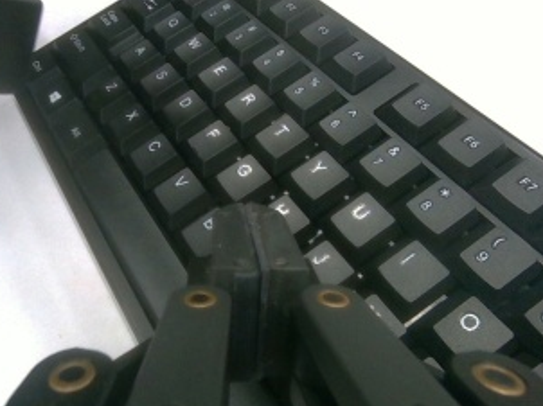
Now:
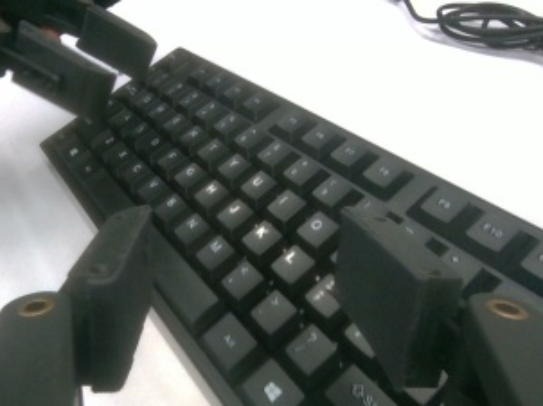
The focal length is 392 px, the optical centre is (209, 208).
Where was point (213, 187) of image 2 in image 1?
[283, 208]
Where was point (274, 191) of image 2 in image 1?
[388, 236]
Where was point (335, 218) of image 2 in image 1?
[499, 310]
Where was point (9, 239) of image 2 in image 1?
out of view
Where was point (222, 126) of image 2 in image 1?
[298, 94]
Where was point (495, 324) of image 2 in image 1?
on the gripper
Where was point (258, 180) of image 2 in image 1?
[361, 210]
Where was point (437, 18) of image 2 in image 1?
out of view
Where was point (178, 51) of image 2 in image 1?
out of view
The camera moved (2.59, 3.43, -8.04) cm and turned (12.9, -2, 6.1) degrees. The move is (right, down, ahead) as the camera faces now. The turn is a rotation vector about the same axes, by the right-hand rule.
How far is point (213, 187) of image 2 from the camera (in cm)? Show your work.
In image 1: (283, 208)
Lens distortion: small
With the camera's turn undone = (283, 208) rotated by (-12.9, 2, -6.1) degrees = (304, 289)
Disparity in y = 289 - 187 = 102 px
Pixels from centre = 289 - 208 = 81 px
Depth = (focal length · move down - pixels from centre · move ahead) / disparity = (392 · 3.43 - 81 · (-8.04)) / 102 = (1344.56 - (-651.24)) / 102 = 1995.8 / 102 = 19.6 cm
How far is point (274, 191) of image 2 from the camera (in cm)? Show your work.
In image 1: (388, 236)
Lens distortion: small
With the camera's turn undone = (388, 236) rotated by (-12.9, 2, -6.1) degrees = (419, 307)
Disparity in x = 419 - 274 = 145 px
Pixels from centre = 419 - 209 = 210 px
Depth = (focal length · move right - pixels from centre · move ahead) / disparity = (392 · 2.59 - 210 · (-8.04)) / 145 = (1015.28 - (-1688.4)) / 145 = 2703.68 / 145 = 18.6 cm
